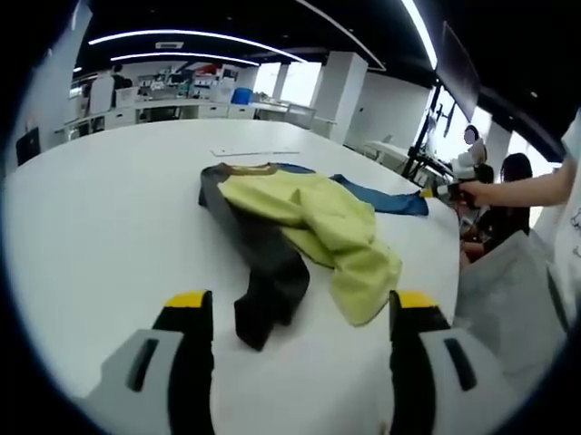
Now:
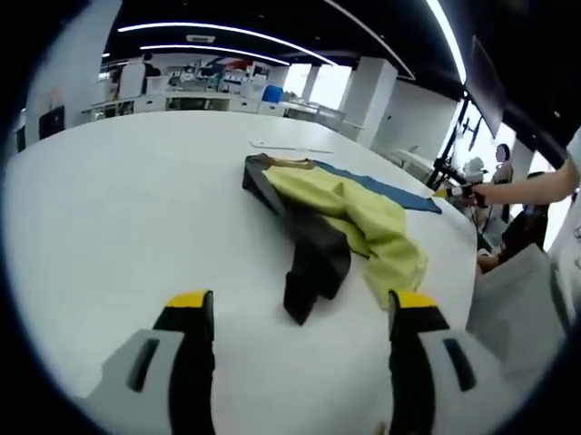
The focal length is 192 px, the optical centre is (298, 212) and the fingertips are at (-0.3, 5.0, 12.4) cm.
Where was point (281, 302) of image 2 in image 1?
[234, 330]
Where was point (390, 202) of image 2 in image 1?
[359, 203]
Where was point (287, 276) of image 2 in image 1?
[235, 305]
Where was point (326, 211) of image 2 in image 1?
[285, 222]
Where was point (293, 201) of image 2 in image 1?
[249, 215]
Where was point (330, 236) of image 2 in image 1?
[284, 255]
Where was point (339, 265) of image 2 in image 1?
[291, 287]
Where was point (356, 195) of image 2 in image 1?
[315, 202]
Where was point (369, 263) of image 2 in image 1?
[334, 276]
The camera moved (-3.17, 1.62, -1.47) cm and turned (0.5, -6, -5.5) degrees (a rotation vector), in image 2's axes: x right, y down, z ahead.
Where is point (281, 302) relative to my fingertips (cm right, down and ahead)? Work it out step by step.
In image 1: (234, 330)
Lens distortion: too large to triangulate
Depth ≈ 15.7 cm
Right of the camera ≈ -1.6 cm
Down from the camera ≈ 8.1 cm
Offset = (right, down, depth) − fingertips = (-1.6, 8.1, 15.7) − (-0.3, 5.0, 12.4) = (-1.3, 3.1, 3.3) cm
Would closing now pinch that exact spot? no
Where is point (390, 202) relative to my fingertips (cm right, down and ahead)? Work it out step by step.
In image 1: (359, 203)
Lens distortion: too large to triangulate
Depth ≈ 30.5 cm
Right of the camera ≈ 15.9 cm
Down from the camera ≈ -1.6 cm
Offset = (right, down, depth) − fingertips = (15.9, -1.6, 30.5) − (-0.3, 5.0, 12.4) = (16.2, -6.6, 18.1) cm
Would closing now pinch that exact spot? no
